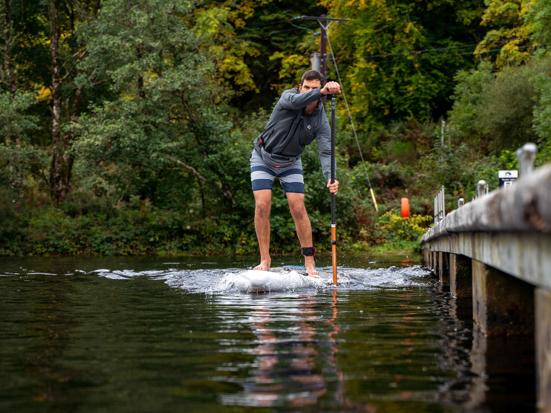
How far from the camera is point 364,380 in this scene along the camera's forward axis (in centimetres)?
274

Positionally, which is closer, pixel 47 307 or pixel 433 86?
pixel 47 307

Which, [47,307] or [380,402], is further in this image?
[47,307]

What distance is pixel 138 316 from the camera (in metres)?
5.04

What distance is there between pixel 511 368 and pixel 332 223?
222 inches

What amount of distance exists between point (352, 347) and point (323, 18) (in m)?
17.3

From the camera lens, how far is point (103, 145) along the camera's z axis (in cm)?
1979

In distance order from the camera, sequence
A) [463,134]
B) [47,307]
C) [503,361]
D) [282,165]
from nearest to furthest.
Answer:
[503,361] → [47,307] → [282,165] → [463,134]

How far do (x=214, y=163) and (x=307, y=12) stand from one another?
1379 centimetres

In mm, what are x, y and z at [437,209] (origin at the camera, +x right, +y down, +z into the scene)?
(2885, 57, 12417)

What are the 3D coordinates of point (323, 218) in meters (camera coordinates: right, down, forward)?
(1.44, 0.37, 21.09)

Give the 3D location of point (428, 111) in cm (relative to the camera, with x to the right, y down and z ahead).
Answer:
(646, -403, 2948)

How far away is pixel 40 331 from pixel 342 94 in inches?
1081

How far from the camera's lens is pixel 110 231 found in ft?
69.8

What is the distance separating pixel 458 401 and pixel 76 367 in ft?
5.44

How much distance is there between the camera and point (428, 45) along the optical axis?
29.9 meters

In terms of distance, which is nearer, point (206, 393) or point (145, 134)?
point (206, 393)

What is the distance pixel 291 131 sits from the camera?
25.5 feet

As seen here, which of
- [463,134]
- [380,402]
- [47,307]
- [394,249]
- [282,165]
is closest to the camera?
[380,402]

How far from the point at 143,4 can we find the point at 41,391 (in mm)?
18834

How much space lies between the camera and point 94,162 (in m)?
20.0

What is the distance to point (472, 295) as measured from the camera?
5.78m

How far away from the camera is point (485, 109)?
25.6 m
